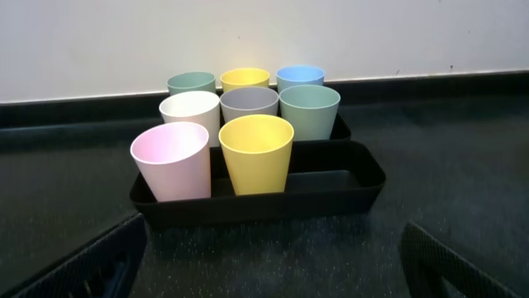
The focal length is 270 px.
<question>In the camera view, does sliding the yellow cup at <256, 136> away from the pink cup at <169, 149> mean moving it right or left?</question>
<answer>Right</answer>
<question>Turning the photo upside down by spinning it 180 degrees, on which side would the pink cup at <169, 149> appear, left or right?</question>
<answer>Right</answer>
